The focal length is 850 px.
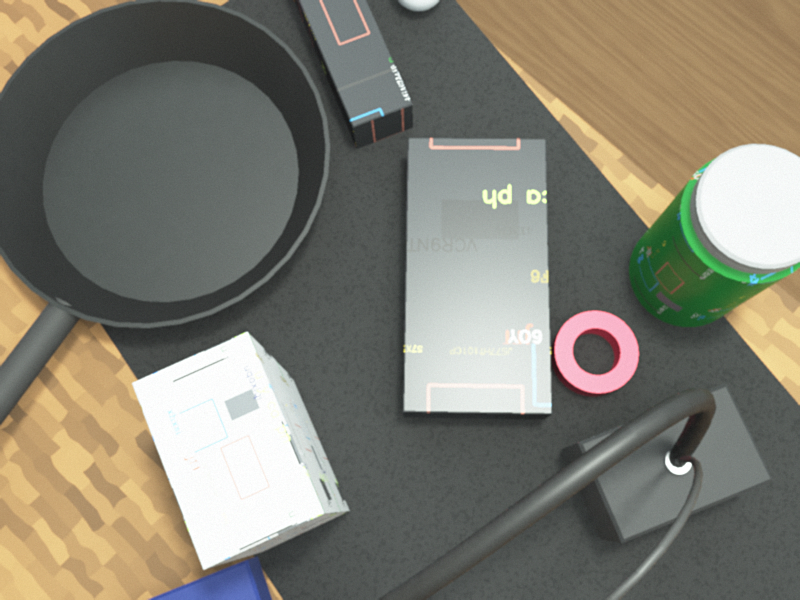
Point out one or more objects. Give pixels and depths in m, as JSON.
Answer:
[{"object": "jar", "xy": [721, 237], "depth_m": 0.450}, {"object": "box", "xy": [238, 450], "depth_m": 0.416}]

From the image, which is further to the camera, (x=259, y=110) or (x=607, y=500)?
(x=259, y=110)

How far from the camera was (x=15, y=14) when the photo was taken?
655mm

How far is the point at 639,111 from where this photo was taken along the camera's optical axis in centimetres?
150.4

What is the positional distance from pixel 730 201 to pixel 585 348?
0.536ft

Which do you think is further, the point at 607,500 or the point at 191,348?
the point at 191,348

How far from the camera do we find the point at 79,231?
1.994 feet

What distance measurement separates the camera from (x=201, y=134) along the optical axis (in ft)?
2.046

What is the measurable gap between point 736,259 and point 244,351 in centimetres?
26.1

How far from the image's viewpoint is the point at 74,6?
0.655 metres

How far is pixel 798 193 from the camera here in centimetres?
45.5

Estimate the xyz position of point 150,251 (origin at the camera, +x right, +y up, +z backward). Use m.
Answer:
(-0.177, 0.034, -0.603)

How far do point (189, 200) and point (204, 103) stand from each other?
76 millimetres

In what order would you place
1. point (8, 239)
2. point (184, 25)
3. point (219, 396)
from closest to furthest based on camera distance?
1. point (219, 396)
2. point (8, 239)
3. point (184, 25)

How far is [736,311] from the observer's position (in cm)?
58.9

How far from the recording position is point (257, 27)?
59.7 cm

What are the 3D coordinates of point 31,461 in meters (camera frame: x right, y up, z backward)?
(-0.249, -0.109, -0.575)

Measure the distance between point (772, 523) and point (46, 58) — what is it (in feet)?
1.929
